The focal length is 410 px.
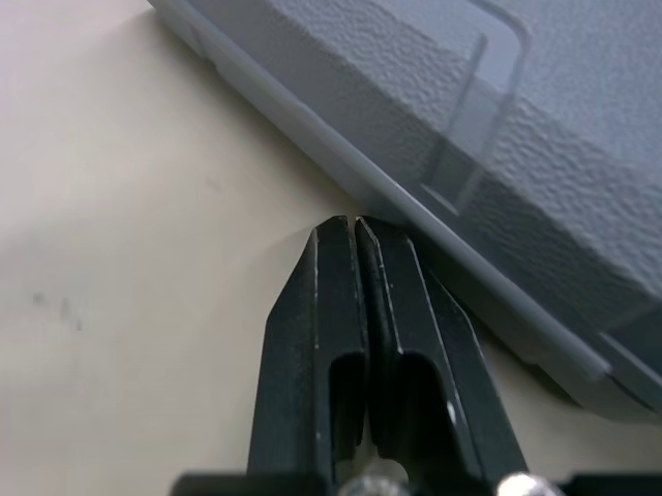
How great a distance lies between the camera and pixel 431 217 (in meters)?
0.073

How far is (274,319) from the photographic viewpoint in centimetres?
6.2

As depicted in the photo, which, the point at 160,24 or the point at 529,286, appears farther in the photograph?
the point at 160,24

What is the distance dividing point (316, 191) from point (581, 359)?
72 mm

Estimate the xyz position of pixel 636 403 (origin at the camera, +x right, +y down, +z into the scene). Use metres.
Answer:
(0.049, 0.025, 0.064)

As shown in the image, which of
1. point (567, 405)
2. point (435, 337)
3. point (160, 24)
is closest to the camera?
point (435, 337)

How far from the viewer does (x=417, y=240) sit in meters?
0.078

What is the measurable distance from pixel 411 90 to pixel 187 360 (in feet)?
0.237

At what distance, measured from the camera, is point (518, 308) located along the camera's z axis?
2.61 inches

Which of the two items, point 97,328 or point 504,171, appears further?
point 97,328

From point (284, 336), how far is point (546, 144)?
0.158 ft

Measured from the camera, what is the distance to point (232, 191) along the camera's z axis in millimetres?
111

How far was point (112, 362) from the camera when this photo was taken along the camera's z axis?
0.296 feet

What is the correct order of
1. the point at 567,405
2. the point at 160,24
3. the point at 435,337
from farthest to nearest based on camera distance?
the point at 160,24, the point at 567,405, the point at 435,337

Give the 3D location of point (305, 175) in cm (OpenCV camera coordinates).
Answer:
(-0.7, -2.0, 11.4)

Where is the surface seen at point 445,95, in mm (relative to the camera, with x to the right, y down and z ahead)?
(19, -24, 65)

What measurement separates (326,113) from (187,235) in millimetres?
48

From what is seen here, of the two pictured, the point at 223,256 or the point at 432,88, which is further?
the point at 223,256

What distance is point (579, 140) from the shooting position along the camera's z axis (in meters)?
0.059

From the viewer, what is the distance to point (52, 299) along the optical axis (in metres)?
0.098

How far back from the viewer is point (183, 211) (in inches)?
4.25
